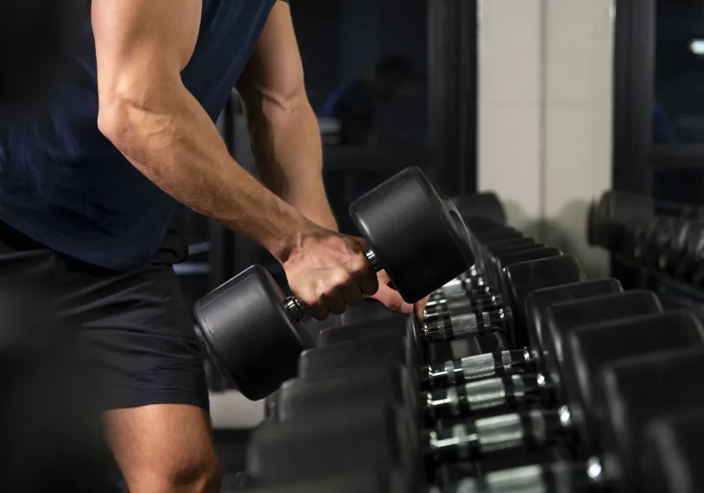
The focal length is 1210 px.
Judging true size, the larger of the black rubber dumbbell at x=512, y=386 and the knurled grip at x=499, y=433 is the black rubber dumbbell.
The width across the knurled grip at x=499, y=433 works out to 29 millimeters.
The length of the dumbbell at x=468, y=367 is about 359 millimeters.
